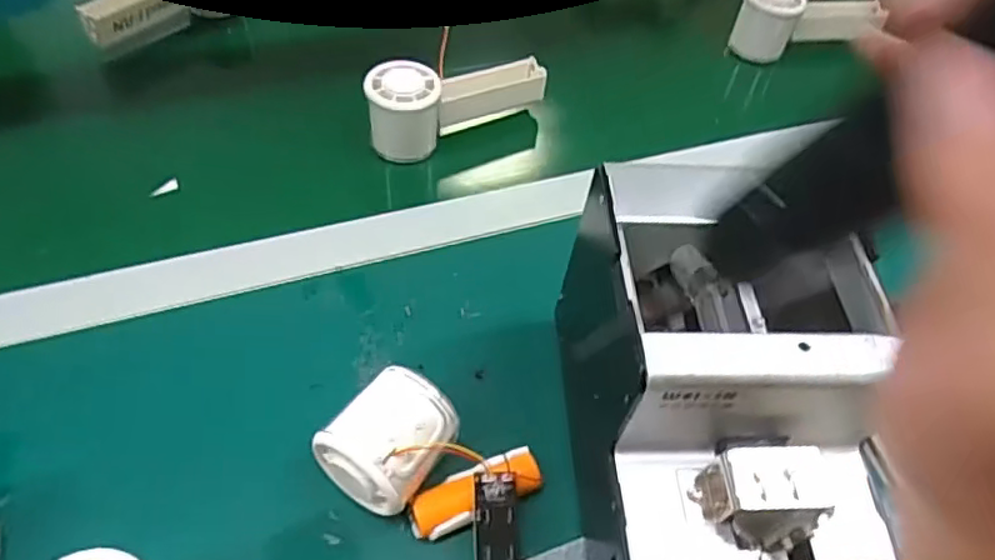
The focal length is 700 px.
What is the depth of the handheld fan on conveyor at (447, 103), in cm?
56.9
